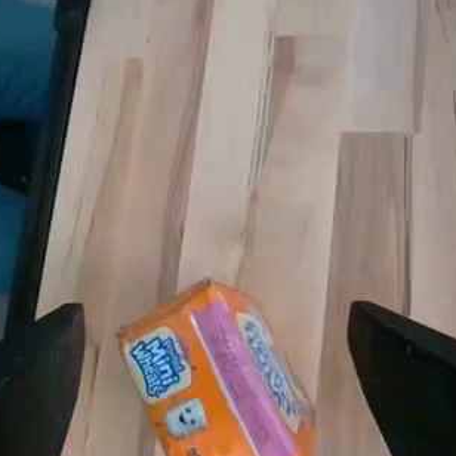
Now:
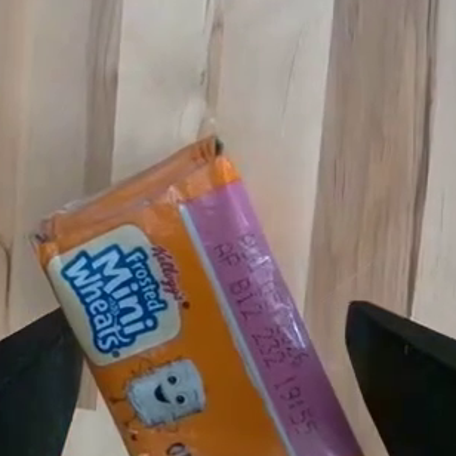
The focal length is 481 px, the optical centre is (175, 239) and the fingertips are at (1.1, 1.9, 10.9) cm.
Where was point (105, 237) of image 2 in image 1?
[153, 333]
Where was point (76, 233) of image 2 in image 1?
[138, 331]
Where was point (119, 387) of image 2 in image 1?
[160, 416]
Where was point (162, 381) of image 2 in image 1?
[182, 411]
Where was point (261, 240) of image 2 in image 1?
[236, 332]
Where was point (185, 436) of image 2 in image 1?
[196, 444]
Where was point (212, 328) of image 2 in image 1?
[209, 379]
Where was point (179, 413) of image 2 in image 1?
[193, 430]
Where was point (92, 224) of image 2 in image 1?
[147, 326]
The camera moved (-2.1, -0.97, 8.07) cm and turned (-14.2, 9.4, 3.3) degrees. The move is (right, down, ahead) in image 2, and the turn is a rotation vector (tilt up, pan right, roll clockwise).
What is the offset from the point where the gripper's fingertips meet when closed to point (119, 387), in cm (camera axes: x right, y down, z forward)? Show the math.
Match in image 1: (160, 416)
Lens distortion: small
Corrected for the turn = (160, 416) rotated by (14.2, -9.4, -3.3) degrees = (89, 294)
Parallax in y = 294 - 387 = -93 px
Pixels from centre = 294 - 239 = 55 px
Depth = (focal length * move down - pixels from centre * move ahead) / parallax = (481 * (-0.97) - 55 * 8.07) / (-93) = (-466.57 - 443.85) / (-93) = -910.42 / (-93) = 9.8 cm
Right of the camera = (x - centre x) * depth / focal length = (119 - 175) * 9.8 / 481 = -1.1 cm
Down from the camera = (y - centre y) * depth / focal length = (387 - 239) * 9.8 / 481 = 3.0 cm
Offset = (right, down, depth) - fingertips = (-1.1, 3.0, 9.8) - (1.1, 1.9, 10.9) = (-2.2, 1.1, -1.1) cm
Is that point where the fingertips would close? maybe
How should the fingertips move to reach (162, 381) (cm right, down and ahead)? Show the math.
Match in image 1: (182, 411)
Lens distortion: small
Corrected for the turn = (182, 411) rotated by (14.2, -9.4, -3.3) degrees = (110, 287)
Parallax in y = 287 - 381 = -94 px
Pixels from centre = 287 - 239 = 48 px
Depth = (focal length * move down - pixels from centre * move ahead) / parallax = (481 * (-0.97) - 48 * 8.07) / (-94) = (-466.57 - 387.36) / (-94) = -853.93 / (-94) = 9.1 cm
Right of the camera = (x - centre x) * depth / focal length = (162 - 175) * 9.1 / 481 = -0.2 cm
Down from the camera = (y - centre y) * depth / focal length = (381 - 239) * 9.1 / 481 = 2.7 cm
Offset = (right, down, depth) - fingertips = (-0.2, 2.7, 9.1) - (1.1, 1.9, 10.9) = (-1.3, 0.8, -1.8) cm
Is that point where the fingertips would close? yes
